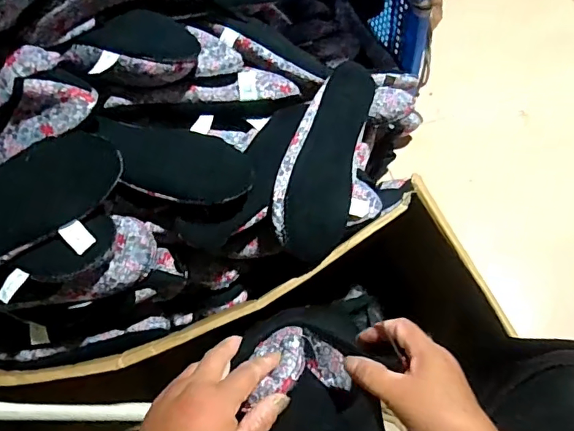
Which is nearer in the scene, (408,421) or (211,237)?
(408,421)

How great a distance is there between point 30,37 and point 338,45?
0.58m

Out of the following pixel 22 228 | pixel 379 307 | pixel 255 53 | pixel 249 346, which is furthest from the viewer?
pixel 379 307

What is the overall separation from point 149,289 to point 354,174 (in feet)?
0.96

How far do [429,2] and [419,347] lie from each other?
643 mm

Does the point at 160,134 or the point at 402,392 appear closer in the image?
the point at 402,392

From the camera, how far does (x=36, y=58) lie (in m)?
0.54

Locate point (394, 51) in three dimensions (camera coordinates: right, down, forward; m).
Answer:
(0.221, -0.338, 0.994)

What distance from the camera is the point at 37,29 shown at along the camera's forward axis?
21.90 inches

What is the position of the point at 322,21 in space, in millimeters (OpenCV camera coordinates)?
(69, -377, 949)

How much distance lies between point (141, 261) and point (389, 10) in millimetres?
727

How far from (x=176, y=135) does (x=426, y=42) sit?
58.8 centimetres

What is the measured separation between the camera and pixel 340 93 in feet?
2.01

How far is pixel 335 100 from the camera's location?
0.61 metres

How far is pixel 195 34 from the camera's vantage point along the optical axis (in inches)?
24.54

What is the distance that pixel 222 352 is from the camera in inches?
15.95

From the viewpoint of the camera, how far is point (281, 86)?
0.65 m

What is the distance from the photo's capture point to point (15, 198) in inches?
20.18

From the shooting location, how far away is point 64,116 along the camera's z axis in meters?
0.53

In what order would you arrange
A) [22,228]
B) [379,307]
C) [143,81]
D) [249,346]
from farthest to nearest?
[379,307] → [143,81] → [22,228] → [249,346]

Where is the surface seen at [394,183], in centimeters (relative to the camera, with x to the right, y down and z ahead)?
(20.9, -6.1, 93.6)

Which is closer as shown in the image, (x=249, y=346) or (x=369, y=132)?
(x=249, y=346)

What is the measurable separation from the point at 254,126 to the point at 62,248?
0.897ft
